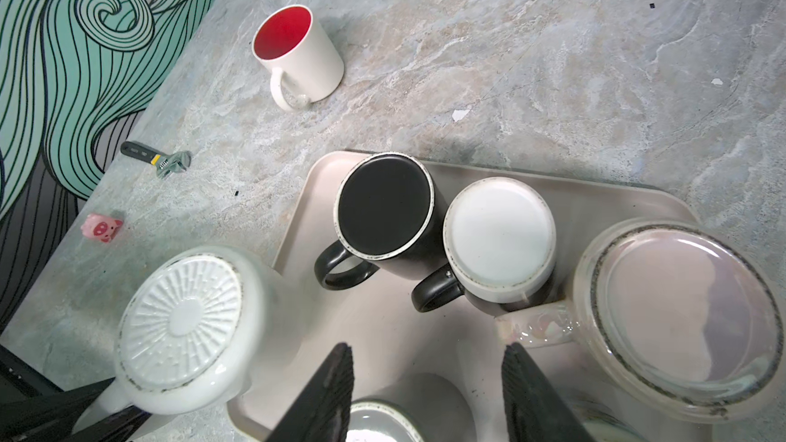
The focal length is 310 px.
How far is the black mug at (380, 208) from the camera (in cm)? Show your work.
Real size ≈ 8.1 cm
Opposite edges: (380, 153), (380, 268)
Apparent size = 268 - 153 = 115 px
Depth = focal length × real size / apparent size = 310 × 8.1 / 115 = 21.8 cm
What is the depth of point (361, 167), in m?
0.240
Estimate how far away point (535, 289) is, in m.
0.181
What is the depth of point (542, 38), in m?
0.363
